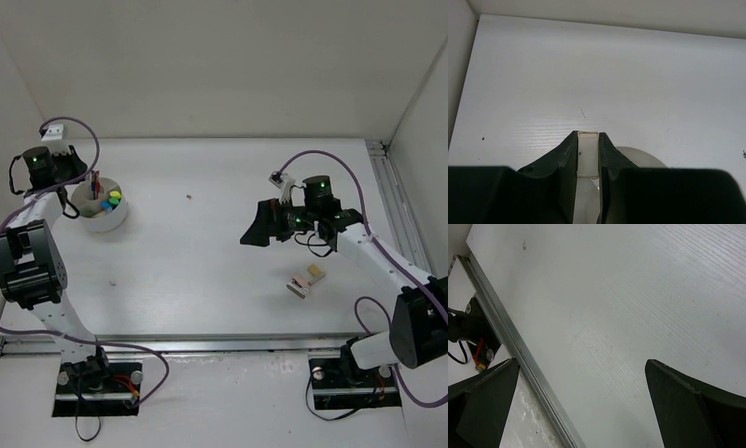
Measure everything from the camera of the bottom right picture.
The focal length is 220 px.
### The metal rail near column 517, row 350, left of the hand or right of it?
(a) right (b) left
(b) left

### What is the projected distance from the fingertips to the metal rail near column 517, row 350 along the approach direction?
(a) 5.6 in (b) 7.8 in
(b) 7.8 in

